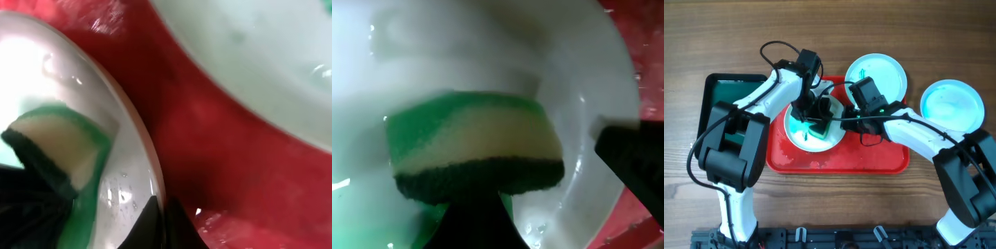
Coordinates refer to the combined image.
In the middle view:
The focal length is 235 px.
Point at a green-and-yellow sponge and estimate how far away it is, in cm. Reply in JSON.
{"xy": [473, 145], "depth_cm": 7.2}
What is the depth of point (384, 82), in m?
0.063
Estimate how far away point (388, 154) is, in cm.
7.4
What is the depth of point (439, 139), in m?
0.071
